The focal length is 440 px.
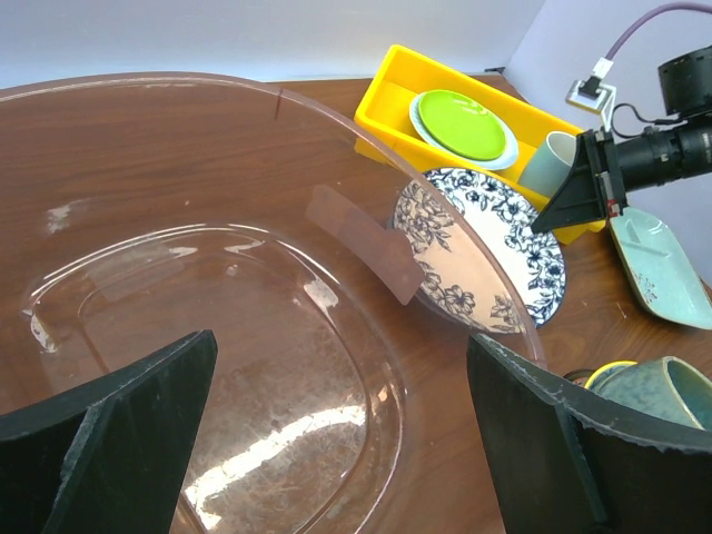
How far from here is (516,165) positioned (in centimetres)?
71.4

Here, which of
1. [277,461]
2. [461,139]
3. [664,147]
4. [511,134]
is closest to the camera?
[277,461]

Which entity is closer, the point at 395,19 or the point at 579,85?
the point at 579,85

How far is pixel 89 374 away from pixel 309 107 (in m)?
0.287

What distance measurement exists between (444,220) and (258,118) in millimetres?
186

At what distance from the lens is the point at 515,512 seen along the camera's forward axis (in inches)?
4.07

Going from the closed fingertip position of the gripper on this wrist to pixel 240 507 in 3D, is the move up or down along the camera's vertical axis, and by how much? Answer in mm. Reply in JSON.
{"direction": "down", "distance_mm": 155}

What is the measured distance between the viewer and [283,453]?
1.174 ft

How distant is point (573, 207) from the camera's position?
502 millimetres

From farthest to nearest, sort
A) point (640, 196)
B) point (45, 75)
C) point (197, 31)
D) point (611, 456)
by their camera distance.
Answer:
1. point (640, 196)
2. point (197, 31)
3. point (45, 75)
4. point (611, 456)

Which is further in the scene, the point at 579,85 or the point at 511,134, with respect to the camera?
the point at 511,134

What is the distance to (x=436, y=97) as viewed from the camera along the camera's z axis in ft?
2.225

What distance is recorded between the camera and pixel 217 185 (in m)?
0.444

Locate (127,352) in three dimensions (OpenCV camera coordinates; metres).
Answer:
(-0.200, 0.069, 0.365)

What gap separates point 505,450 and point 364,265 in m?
0.340

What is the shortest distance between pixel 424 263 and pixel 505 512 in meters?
0.277

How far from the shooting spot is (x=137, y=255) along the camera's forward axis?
417mm

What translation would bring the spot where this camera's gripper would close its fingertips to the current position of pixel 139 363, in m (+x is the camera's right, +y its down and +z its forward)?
(-0.048, -0.001, -0.039)

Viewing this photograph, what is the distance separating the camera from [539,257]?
0.526m

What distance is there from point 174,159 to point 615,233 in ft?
2.034

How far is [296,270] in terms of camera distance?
46.5 cm

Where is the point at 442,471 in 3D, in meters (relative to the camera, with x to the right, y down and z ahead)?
(0.072, 0.181, 0.390)

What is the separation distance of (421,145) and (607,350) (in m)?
0.353

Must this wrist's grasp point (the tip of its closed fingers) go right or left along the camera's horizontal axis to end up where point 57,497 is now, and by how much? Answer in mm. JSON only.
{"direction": "left", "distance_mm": 42}

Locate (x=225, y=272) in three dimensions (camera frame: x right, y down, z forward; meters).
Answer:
(-0.139, 0.001, 0.438)

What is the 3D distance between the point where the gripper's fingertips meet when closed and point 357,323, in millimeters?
306

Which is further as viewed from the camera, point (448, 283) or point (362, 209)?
point (362, 209)
